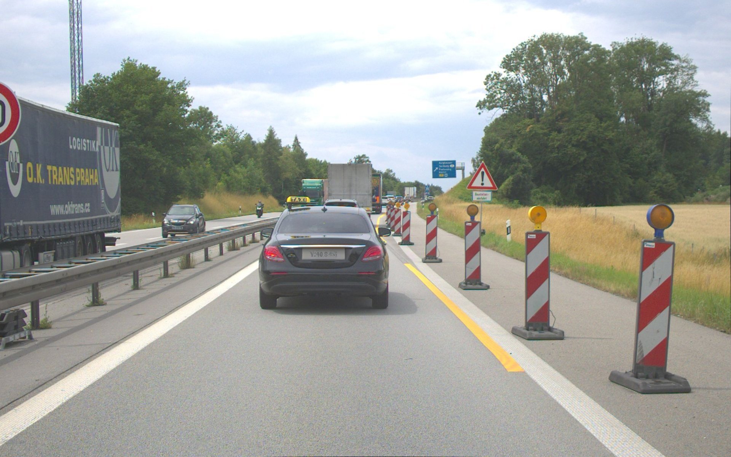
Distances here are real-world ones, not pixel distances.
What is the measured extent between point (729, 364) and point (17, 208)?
58.8 feet

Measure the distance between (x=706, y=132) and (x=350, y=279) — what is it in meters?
4.83

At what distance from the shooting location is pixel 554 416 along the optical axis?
367 inches

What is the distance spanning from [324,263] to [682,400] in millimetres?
7280

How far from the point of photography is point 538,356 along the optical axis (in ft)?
42.5

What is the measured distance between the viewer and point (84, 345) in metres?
14.3

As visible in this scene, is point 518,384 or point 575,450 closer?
point 575,450

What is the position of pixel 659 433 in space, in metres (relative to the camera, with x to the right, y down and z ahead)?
(1.96, 1.38, 8.63)

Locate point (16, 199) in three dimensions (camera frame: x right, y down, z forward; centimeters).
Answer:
(-706, -49, 2660)

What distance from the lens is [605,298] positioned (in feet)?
67.9

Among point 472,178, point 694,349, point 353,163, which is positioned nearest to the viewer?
point 694,349

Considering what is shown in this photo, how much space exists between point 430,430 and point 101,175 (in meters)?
27.6

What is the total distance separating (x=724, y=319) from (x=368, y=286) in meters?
4.56

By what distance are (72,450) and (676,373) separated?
587cm

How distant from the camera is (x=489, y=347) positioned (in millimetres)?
13903

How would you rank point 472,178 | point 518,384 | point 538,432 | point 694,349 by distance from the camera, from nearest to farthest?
point 538,432 → point 518,384 → point 694,349 → point 472,178

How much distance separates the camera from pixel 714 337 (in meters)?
14.9

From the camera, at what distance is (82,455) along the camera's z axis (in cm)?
784

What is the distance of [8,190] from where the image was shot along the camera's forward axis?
85.4 ft

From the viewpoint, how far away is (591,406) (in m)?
9.81

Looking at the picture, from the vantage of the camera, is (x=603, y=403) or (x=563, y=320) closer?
(x=603, y=403)

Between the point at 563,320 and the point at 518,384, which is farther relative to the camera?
the point at 563,320

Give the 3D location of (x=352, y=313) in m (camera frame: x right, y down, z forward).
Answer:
(-0.15, 1.23, 18.04)
